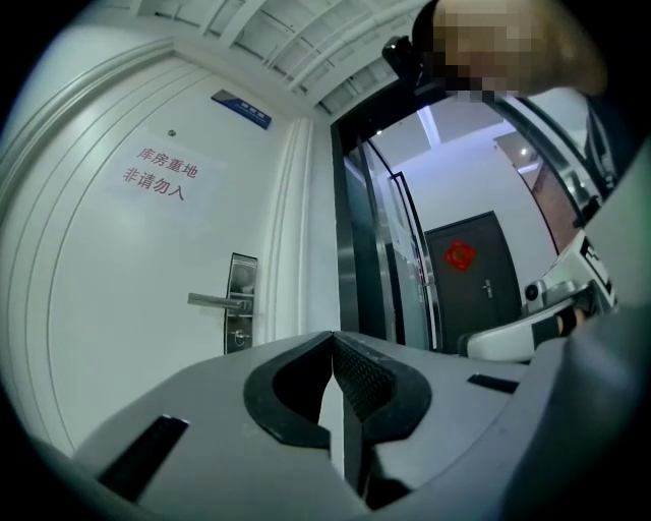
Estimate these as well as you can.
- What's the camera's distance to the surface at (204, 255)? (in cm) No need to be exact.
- about 31 cm
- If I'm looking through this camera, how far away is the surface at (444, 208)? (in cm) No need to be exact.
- about 295 cm
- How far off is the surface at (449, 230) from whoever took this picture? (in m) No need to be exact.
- about 2.81 m
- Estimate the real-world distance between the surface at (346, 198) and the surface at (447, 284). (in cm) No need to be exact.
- about 310 cm
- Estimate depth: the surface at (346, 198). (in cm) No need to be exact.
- about 70 cm
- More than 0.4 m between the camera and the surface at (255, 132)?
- yes
